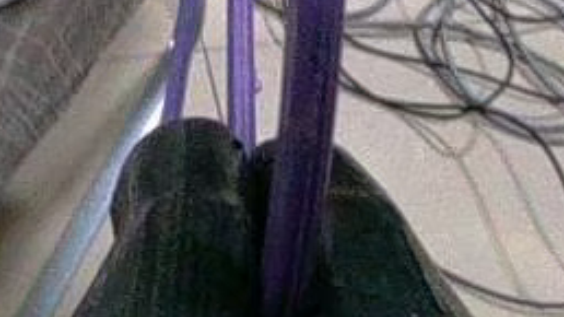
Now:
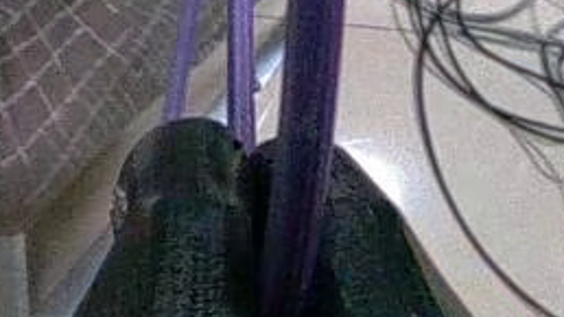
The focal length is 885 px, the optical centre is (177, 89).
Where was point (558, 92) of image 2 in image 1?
[437, 71]
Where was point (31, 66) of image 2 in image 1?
out of view
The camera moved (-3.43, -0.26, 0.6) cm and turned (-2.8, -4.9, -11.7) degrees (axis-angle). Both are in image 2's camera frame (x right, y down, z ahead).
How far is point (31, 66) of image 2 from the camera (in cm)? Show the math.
In image 1: out of view, so can't triangulate
Depth by eye ≈ 40.5 cm
